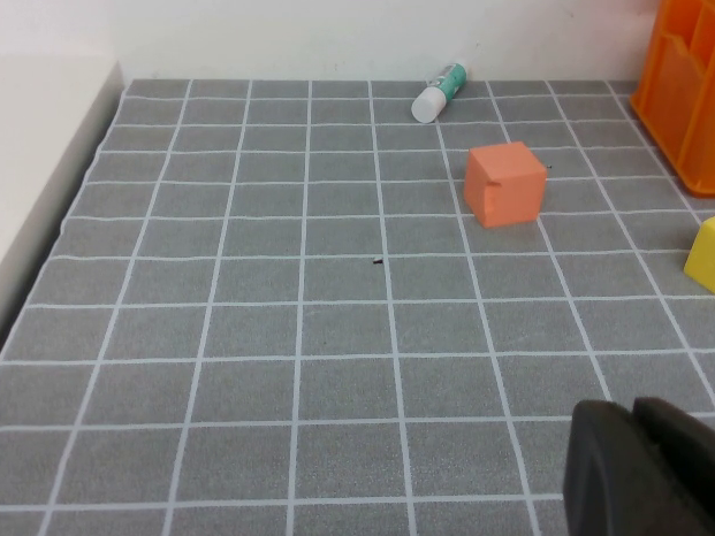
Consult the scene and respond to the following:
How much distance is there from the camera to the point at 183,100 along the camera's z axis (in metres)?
0.556

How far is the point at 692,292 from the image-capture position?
0.388 metres

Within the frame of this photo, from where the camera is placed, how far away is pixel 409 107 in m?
0.551

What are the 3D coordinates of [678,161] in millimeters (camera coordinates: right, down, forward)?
(212, -70, 465)

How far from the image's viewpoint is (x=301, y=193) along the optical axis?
18.03 inches

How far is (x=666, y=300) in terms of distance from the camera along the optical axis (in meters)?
0.383

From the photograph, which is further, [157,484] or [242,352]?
[242,352]

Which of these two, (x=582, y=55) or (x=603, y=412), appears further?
(x=582, y=55)

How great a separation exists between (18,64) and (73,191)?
17.2cm

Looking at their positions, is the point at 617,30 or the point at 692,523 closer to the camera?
the point at 692,523

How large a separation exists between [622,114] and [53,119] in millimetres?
425

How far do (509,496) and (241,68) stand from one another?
42.0 centimetres

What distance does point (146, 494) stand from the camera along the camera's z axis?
0.950 feet

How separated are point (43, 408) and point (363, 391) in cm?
14.8

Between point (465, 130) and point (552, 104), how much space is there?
0.085 metres

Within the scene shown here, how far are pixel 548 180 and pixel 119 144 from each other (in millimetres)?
304

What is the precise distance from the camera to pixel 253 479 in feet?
0.969

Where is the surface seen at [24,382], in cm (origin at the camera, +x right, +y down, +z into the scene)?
(-15.9, 5.5, 33.3)

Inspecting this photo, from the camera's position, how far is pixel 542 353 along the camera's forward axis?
0.352 meters

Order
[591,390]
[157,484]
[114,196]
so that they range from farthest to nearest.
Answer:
[114,196] → [591,390] → [157,484]

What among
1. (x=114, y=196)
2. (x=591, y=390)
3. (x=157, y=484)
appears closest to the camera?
(x=157, y=484)

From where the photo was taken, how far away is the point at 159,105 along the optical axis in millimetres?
549

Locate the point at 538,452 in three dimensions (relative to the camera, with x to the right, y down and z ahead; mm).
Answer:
(79, 81, 307)
